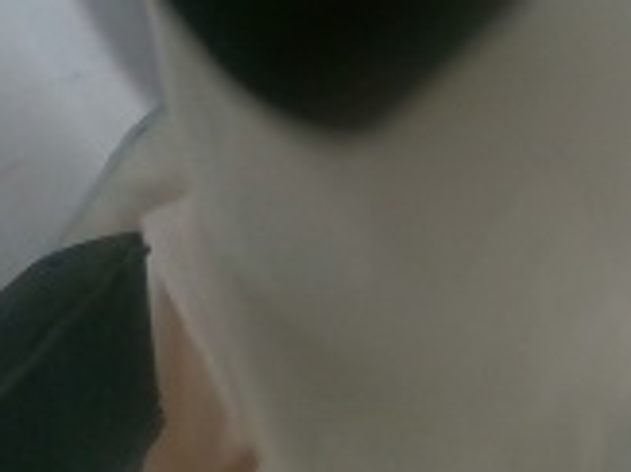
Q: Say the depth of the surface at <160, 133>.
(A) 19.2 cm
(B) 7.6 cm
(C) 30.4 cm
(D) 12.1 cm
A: A
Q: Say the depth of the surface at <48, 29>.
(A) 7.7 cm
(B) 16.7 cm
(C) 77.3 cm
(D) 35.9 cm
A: D
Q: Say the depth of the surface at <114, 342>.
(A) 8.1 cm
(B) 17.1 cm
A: A
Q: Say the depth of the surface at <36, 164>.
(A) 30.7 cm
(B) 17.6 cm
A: A
